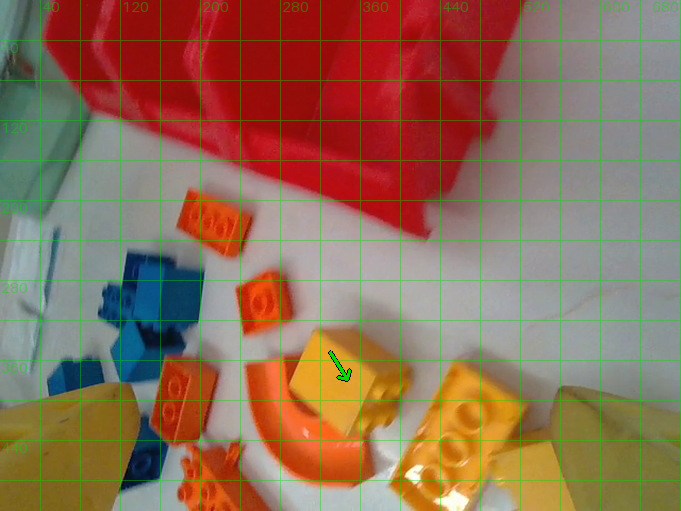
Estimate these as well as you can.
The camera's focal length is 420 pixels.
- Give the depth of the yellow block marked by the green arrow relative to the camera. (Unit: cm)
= 17.7
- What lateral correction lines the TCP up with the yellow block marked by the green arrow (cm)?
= right by 0.2
